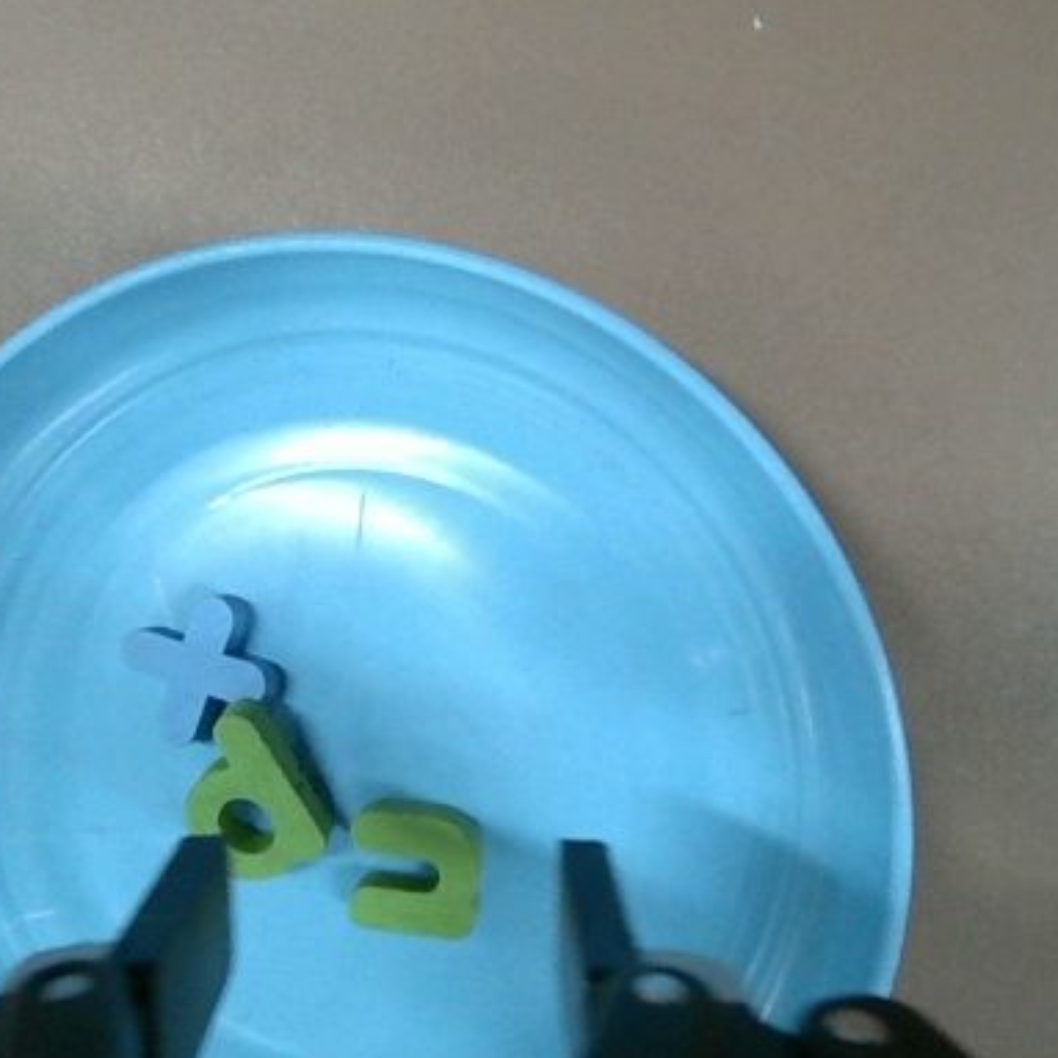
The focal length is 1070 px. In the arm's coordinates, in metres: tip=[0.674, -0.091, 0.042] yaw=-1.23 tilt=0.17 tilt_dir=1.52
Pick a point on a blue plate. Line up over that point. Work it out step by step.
Blue plate: pixel (553, 600)
Where the gripper would land: (429, 859)
Gap right in the image: about 0.023 m
Gap up in the image: about 0.048 m
Image right, in the arm's axes = (cos(yaw), sin(yaw)) = (cos(-1.23), sin(-1.23)) = (0.334, -0.942)
Image up, in the arm's axes = (-sin(yaw), cos(yaw)) = (0.942, 0.334)
Move = gap right * image right + gap up * image up = 0.023 * (0.334, -0.942) + 0.048 * (0.942, 0.334) = (0.053, -0.006) m
New position = tip + move = (0.674, -0.091) + (0.053, -0.006) = (0.727, -0.097) m
Distance to move = sqrt(0.053^2 + (-0.006)^2) = 0.053 m
Lined up to begin with (within 0.02 m)? 0.053 >= 0.02, so no
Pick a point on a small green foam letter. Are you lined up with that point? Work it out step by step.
Small green foam letter: pixel (432, 901)
Where the gripper would land: (429, 859)
Gap right in the image: about 0.000 m
Gap up in the image: about -0.008 m
Image right, in the arm's axes = (cos(yaw), sin(yaw)) = (cos(-1.23), sin(-1.23)) = (0.334, -0.942)
Image up, in the arm's axes = (-sin(yaw), cos(yaw)) = (0.942, 0.334)
Move = gap right * image right + gap up * image up = 0.000 * (0.334, -0.942) + (-0.008) * (0.942, 0.334) = (-0.008, -0.003) m
New position = tip + move = (0.674, -0.091) + (-0.008, -0.003) = (0.666, -0.094) m
Distance to move = sqrt((-0.008)^2 + (-0.003)^2) = 0.009 m
Lined up (within 0.02 m)? 0.009 < 0.02, so yes
